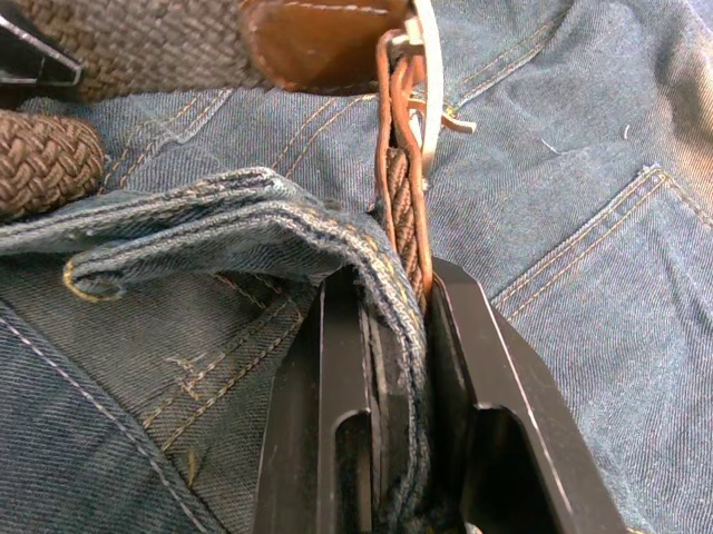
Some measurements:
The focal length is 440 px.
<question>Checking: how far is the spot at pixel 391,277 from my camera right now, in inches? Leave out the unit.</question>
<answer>2.6</answer>
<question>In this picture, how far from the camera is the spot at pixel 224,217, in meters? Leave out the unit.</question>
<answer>0.073</answer>
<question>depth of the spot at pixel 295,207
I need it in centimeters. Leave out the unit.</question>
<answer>7.1</answer>
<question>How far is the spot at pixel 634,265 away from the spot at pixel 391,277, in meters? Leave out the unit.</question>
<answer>0.152</answer>
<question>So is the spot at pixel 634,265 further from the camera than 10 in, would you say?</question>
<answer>No.</answer>
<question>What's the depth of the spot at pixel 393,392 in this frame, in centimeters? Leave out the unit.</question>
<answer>6.3</answer>
